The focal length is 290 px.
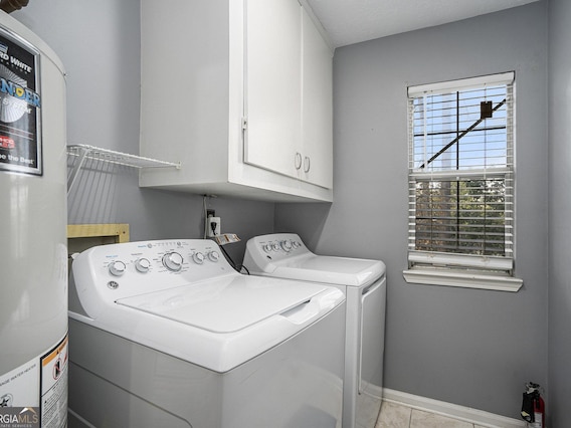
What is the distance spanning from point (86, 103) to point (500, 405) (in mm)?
2626

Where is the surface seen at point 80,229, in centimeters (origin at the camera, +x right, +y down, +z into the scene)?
(-74, 6, 110)

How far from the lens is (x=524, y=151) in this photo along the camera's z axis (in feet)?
5.50

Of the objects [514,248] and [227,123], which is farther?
[514,248]

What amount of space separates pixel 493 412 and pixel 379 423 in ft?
2.25

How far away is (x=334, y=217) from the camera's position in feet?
7.21

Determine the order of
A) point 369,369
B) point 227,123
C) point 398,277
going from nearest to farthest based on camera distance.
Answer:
1. point 227,123
2. point 369,369
3. point 398,277

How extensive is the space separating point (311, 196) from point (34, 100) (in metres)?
1.42

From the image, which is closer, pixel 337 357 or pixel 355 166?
pixel 337 357

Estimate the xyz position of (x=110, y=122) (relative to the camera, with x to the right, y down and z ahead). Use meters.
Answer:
(-0.70, -0.37, 1.21)

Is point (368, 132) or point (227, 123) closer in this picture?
point (227, 123)

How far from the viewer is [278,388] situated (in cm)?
76

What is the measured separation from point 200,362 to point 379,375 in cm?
159

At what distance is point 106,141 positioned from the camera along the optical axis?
1195mm

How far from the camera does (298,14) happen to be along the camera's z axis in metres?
1.61

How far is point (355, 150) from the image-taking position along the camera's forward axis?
2132mm

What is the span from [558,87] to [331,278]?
5.05 feet

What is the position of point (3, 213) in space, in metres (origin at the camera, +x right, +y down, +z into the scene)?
(-0.44, 0.00, 0.48)

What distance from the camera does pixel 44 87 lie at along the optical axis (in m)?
0.56

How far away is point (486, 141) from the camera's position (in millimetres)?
1810

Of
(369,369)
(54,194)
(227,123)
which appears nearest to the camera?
(54,194)

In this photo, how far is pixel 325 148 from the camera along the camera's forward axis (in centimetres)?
200

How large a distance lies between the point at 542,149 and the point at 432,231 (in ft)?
2.48
